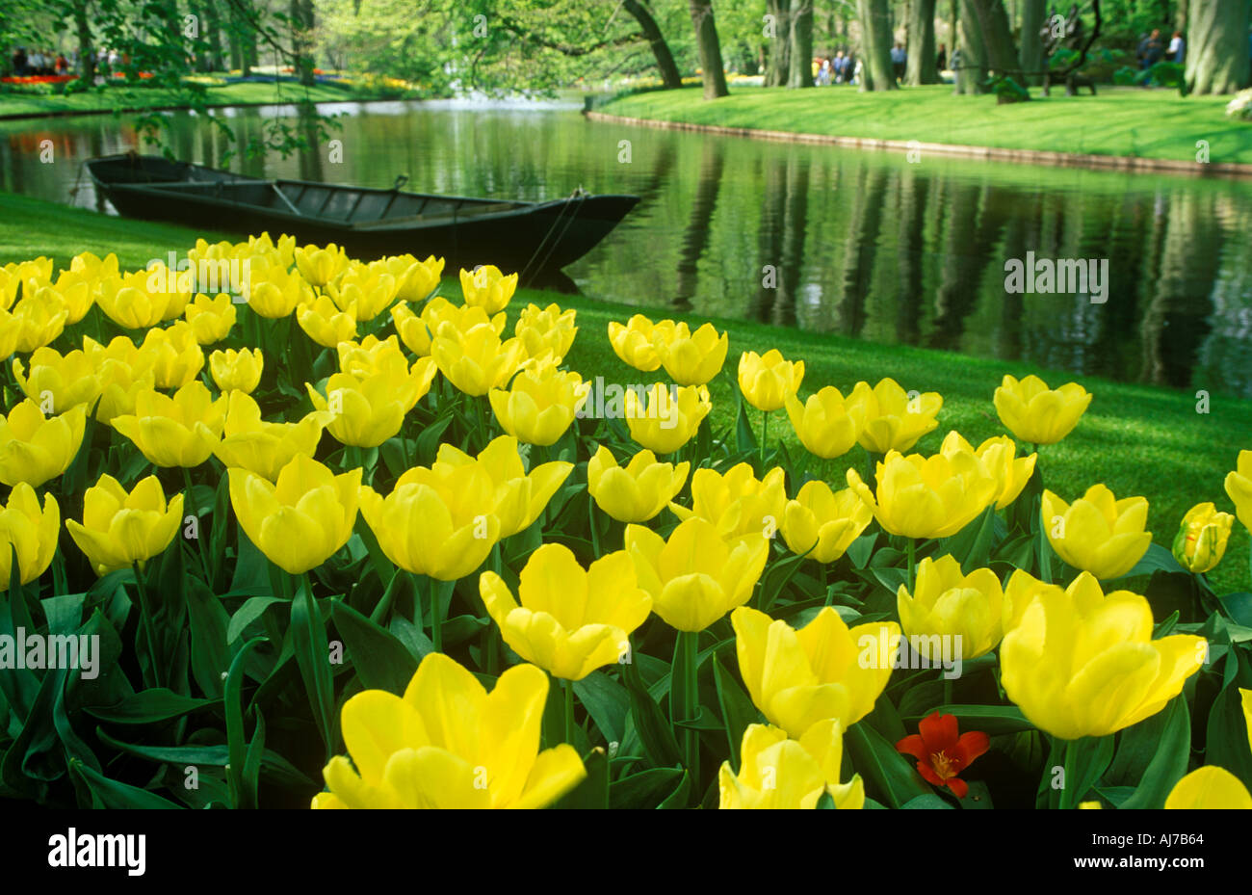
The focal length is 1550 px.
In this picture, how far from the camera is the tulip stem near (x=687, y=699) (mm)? about 799 mm
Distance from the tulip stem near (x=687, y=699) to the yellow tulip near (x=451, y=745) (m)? about 0.165 m
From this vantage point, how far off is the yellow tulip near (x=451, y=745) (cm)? about 67.2 cm
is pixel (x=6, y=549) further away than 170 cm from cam no
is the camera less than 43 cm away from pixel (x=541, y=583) no
